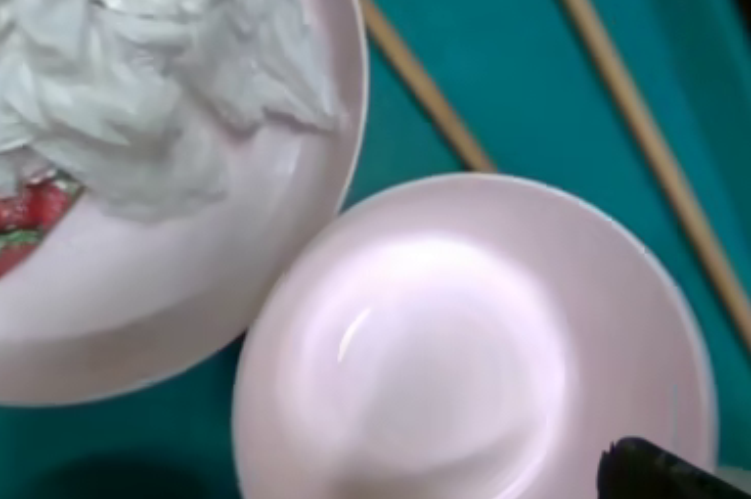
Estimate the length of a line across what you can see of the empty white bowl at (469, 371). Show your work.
Real size: about 11.9 cm
Edges: (234, 384), (713, 384)
Apparent size = 713 - 234 = 479 px
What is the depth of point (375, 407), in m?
0.20
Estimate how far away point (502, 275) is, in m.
0.19
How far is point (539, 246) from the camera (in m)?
0.18
